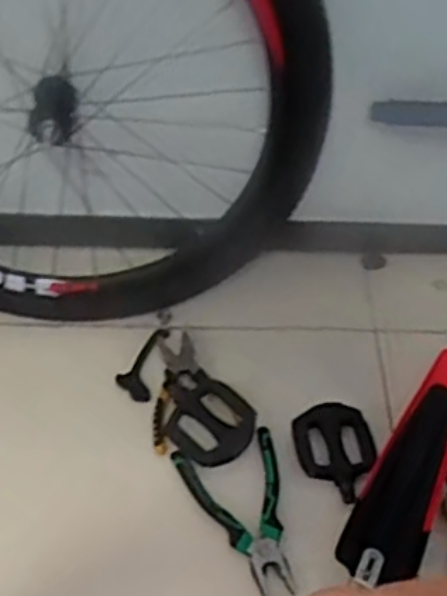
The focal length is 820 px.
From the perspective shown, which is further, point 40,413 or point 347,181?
point 347,181

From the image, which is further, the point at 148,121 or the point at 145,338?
the point at 145,338

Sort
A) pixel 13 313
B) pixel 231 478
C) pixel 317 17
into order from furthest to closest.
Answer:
1. pixel 13 313
2. pixel 231 478
3. pixel 317 17

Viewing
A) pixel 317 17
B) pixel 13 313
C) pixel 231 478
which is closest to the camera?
pixel 317 17

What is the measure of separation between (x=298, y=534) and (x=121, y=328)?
1.057ft

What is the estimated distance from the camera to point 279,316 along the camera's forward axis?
1.002 metres

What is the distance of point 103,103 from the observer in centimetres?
80.4

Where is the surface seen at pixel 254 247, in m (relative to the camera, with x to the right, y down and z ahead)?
(0.038, -0.061, 1.032)

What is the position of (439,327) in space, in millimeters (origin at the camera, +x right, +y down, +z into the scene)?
(272, 40, 1046)

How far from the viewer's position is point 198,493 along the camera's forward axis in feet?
2.772

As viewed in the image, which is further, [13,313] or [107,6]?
[13,313]

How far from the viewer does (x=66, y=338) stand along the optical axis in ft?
3.075

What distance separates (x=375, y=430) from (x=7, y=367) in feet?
1.381

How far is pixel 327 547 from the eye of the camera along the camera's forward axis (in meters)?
0.802

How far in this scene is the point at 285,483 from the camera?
862 mm

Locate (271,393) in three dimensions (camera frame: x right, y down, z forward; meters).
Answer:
(0.054, 0.110, 0.924)

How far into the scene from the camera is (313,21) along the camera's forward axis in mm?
763

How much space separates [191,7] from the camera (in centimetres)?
75.7

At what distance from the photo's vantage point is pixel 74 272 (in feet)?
3.147

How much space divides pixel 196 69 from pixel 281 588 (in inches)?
19.85

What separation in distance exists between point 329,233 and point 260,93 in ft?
0.860

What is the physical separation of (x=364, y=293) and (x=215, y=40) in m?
0.398

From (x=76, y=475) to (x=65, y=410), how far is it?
0.237 ft
